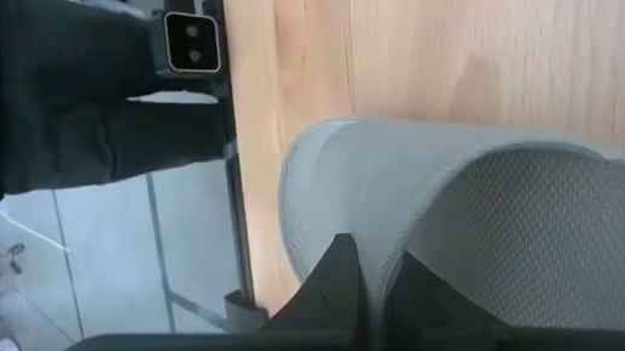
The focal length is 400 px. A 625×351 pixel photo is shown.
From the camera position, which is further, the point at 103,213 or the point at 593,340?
the point at 103,213

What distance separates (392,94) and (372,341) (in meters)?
0.129

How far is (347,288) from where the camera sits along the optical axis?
7.2cm

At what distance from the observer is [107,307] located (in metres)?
3.000

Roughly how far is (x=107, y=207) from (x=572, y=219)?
2.919m

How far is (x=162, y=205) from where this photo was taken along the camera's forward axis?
7.174 ft

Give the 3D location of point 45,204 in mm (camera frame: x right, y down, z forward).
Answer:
(-2255, 247, 3397)

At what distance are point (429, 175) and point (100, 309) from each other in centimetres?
359.9

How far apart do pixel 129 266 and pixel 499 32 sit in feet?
9.309

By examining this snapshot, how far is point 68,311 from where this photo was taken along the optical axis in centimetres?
350.3

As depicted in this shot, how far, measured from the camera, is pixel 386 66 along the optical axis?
0.186 metres

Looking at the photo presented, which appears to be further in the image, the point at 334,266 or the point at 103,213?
the point at 103,213

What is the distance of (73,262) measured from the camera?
3.294 m

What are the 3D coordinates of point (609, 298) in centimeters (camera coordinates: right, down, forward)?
(9.6, 3.9, 12.2)

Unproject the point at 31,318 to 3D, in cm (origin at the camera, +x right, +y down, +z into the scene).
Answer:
(-304.7, 155.6, 433.5)

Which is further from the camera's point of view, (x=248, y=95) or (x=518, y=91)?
(x=248, y=95)

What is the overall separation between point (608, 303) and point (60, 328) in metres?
4.610

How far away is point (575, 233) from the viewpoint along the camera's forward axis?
0.399ft

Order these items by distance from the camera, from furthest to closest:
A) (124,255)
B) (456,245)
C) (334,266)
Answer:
(124,255), (456,245), (334,266)

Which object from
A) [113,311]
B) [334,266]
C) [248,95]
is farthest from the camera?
[113,311]

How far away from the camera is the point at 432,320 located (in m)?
0.061

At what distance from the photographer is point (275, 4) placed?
28.7cm

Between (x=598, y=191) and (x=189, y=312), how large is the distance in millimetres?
2367
